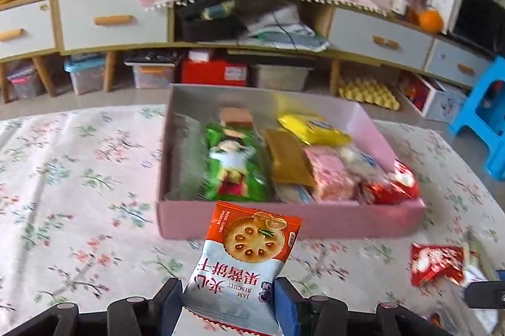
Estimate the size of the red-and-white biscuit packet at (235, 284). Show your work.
Actual span ≈ 5.9 cm
Opposite edges: (227, 326), (252, 210)
Apparent span = √((252 − 227)² + (326 − 210)²) = 119 px
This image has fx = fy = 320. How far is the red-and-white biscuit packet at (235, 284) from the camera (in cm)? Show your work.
Depth = focal length × actual span / apparent span = 320 × 5.9 / 119 = 15.9 cm
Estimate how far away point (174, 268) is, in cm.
24.7
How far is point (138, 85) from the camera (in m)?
1.070
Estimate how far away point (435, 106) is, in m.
1.145
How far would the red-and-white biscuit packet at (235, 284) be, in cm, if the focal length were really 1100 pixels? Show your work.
Depth = focal length × actual span / apparent span = 1100 × 5.9 / 119 = 54.5 cm
